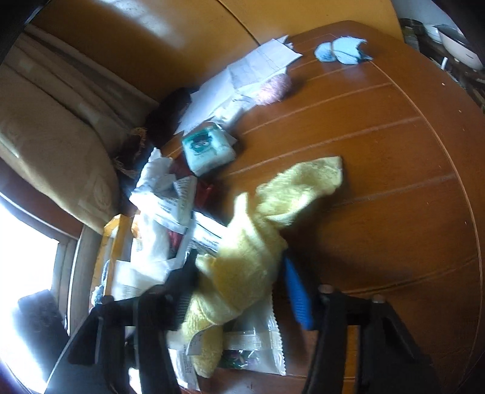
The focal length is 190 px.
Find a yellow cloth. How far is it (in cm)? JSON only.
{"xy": [236, 278], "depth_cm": 9.5}
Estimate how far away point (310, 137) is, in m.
0.17
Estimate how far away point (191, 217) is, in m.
0.18
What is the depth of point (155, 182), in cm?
19.2
